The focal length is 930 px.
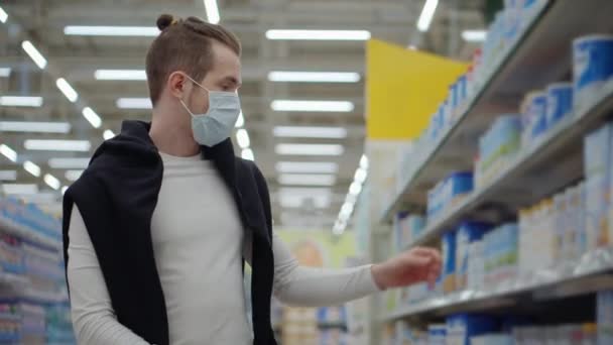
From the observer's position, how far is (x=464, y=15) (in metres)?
12.6

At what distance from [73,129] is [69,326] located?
263 cm

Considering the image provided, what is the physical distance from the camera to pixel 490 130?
3.58m

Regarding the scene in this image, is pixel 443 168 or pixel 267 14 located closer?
pixel 443 168

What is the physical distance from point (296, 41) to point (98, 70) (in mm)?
2940

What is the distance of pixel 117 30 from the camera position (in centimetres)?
1120

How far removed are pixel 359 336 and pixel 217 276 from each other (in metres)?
5.88

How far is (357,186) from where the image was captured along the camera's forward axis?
2077 cm

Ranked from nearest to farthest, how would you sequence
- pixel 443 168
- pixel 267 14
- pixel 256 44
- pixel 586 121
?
pixel 586 121, pixel 443 168, pixel 267 14, pixel 256 44

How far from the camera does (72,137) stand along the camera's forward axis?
19.8 ft

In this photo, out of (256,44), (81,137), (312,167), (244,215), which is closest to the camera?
(244,215)

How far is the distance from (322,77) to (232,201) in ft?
37.8

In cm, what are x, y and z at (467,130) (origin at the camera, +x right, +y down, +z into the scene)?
(72, -19, 416)

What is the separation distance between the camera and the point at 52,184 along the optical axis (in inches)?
177

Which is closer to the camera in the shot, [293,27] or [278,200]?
[293,27]

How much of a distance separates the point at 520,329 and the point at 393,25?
9307 millimetres

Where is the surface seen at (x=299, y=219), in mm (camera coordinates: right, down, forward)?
(-180, 1290, 25516)

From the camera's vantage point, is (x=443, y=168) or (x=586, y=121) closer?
(x=586, y=121)

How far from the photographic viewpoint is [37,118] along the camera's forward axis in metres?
4.34

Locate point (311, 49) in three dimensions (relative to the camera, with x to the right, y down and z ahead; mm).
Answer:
(70, -1880, 14234)

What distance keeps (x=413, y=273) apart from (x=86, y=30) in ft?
32.0

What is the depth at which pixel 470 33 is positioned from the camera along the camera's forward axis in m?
11.1

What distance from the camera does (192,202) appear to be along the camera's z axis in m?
1.89
